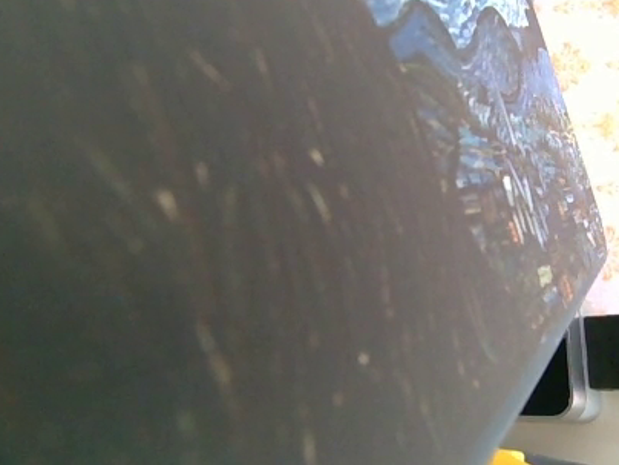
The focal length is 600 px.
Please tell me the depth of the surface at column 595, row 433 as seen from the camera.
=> Estimated at 197 millimeters.
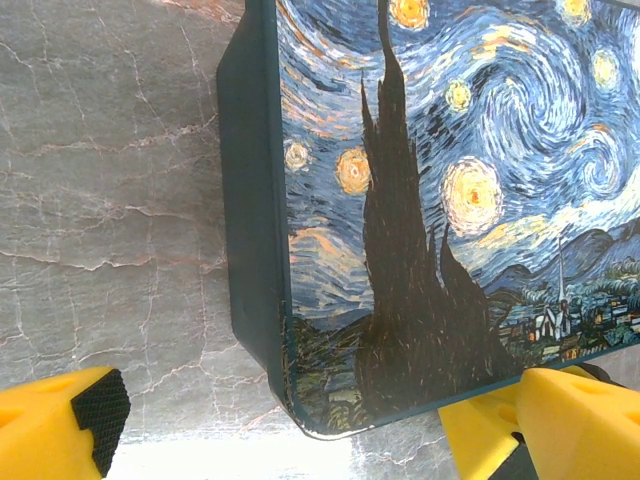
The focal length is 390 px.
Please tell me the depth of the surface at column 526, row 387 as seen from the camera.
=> Estimated at 90 millimeters.
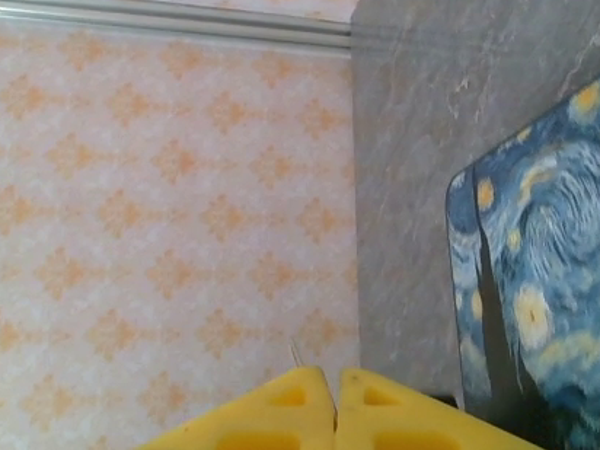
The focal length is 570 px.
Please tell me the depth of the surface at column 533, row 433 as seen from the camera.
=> Estimated at 196 millimeters.
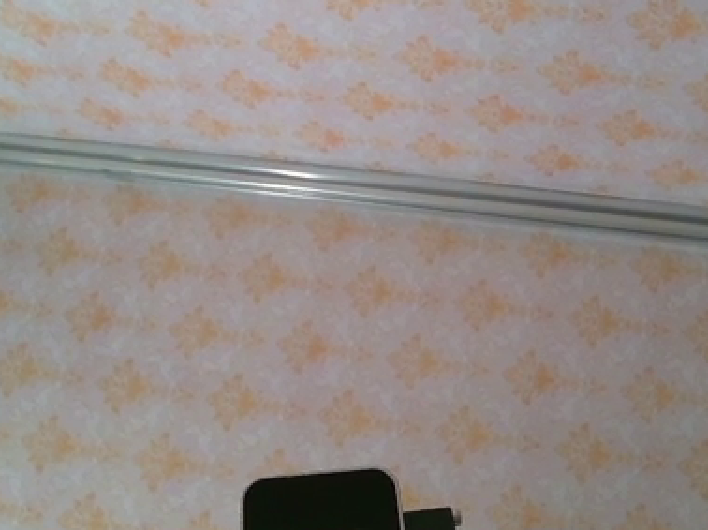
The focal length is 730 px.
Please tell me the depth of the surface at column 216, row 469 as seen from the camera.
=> Estimated at 764 millimeters.
